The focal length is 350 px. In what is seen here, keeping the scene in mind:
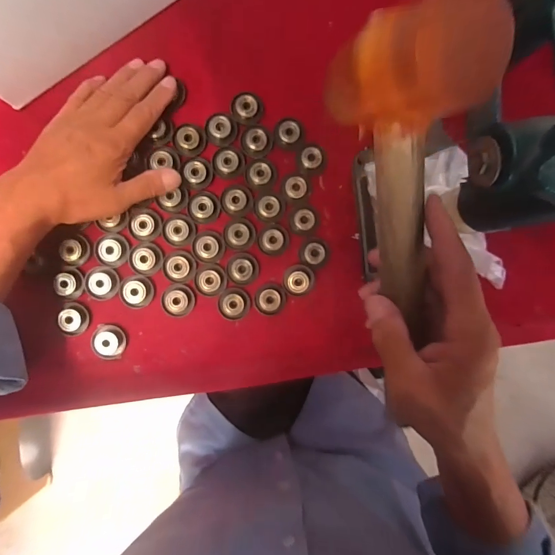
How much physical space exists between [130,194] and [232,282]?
0.128m

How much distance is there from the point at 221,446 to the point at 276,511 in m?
0.162

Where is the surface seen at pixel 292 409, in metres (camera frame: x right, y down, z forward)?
(0.021, 0.184, 0.491)

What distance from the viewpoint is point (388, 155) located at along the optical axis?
20.8 centimetres

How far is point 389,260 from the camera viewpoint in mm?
233

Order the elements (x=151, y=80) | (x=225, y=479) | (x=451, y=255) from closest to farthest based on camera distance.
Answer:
(x=451, y=255), (x=151, y=80), (x=225, y=479)

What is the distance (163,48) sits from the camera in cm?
34.9

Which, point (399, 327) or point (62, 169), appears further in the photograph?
point (62, 169)

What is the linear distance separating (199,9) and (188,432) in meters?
0.514

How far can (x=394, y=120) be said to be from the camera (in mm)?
198

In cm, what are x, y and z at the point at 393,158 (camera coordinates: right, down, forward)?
(6.8, -7.0, 20.8)

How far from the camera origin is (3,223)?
0.284m

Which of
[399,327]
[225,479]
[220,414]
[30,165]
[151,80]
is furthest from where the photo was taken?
[220,414]

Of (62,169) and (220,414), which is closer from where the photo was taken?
(62,169)

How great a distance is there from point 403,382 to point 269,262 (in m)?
0.186

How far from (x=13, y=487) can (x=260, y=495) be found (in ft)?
3.095

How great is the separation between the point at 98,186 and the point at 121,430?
1187mm

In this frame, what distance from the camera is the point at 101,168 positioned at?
0.305 m

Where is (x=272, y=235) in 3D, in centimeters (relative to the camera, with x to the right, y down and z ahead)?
(-0.5, -4.3, 35.9)

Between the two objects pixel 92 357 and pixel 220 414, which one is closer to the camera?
pixel 92 357

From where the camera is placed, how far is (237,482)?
405mm

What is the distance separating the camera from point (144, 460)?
50.13 inches

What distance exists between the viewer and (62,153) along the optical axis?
300 millimetres
